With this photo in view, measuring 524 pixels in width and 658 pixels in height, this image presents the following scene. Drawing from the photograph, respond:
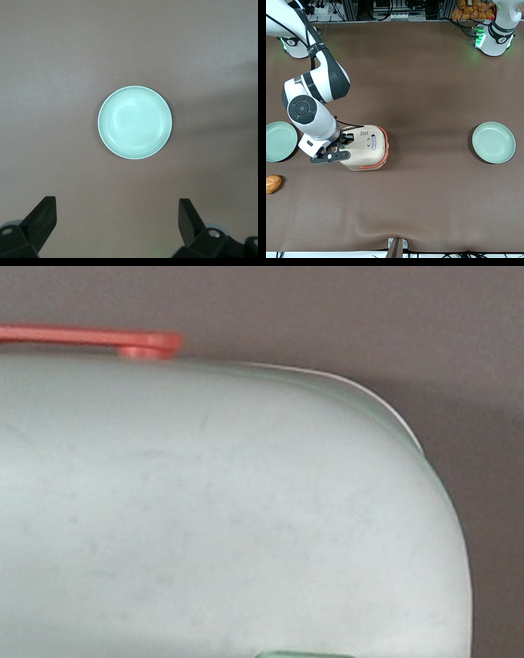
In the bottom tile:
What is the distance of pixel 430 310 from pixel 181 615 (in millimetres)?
208

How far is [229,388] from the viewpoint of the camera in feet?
0.551

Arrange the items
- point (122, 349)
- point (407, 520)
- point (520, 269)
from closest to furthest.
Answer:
1. point (407, 520)
2. point (122, 349)
3. point (520, 269)

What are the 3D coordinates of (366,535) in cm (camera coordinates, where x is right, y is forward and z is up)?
(2.3, 15.6, -1.6)

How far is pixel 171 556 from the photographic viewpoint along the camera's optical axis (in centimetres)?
16.0

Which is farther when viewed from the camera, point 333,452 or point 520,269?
point 520,269

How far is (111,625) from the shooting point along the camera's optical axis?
0.164 m

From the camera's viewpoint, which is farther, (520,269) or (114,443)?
(520,269)

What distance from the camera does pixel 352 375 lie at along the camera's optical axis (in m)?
0.327

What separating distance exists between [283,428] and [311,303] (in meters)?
0.178

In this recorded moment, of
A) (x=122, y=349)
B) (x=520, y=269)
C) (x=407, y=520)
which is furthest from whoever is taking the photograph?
(x=520, y=269)

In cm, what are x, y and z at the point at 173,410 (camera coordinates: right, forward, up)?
(-1.9, 16.4, 1.2)

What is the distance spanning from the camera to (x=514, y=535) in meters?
0.324

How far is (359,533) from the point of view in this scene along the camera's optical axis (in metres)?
0.156

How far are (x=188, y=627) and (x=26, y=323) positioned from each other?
9.23 inches

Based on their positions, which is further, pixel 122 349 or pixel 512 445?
pixel 512 445

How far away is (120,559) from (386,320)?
200mm

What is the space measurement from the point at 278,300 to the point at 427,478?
0.593 ft

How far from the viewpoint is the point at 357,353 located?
1.065 ft

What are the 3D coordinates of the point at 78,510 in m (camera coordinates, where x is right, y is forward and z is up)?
(-0.039, 0.163, -0.010)

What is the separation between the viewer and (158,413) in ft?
0.538

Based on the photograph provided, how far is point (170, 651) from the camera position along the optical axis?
16.3 centimetres

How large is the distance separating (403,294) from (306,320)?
0.046 metres
